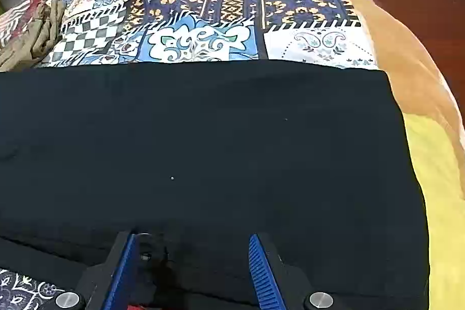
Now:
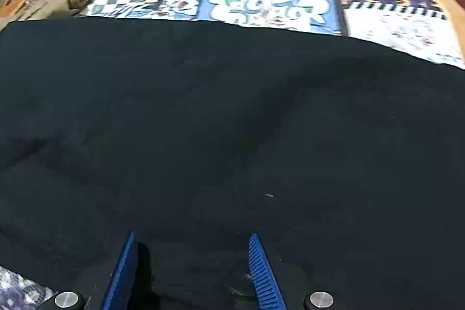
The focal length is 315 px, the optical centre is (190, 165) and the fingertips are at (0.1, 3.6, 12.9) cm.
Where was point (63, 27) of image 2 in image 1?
[25, 78]
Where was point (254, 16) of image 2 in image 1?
[184, 52]
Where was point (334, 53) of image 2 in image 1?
[240, 76]
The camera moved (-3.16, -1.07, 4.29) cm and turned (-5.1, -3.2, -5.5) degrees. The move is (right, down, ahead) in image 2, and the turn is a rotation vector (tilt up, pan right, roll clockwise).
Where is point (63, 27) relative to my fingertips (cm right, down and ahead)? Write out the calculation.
In image 1: (25, 78)
Lens distortion: too large to triangulate
Depth by eye ≈ 22.6 cm
Right of the camera ≈ -10.5 cm
Down from the camera ≈ -11.4 cm
From the fingertips = (right, down, depth) − fingertips = (-10.5, -11.4, 22.6) − (0.1, 3.6, 12.9) = (-10.6, -15.0, 9.7) cm
Would the fingertips close on that exact spot? no
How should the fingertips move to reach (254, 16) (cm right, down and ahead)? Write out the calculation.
In image 1: (184, 52)
Lens distortion: too large to triangulate
Depth by eye ≈ 23.5 cm
Right of the camera ≈ 5.3 cm
Down from the camera ≈ -12.2 cm
From the fingertips = (right, down, depth) − fingertips = (5.3, -12.2, 23.5) − (0.1, 3.6, 12.9) = (5.2, -15.8, 10.6) cm
Would the fingertips close on that exact spot? no
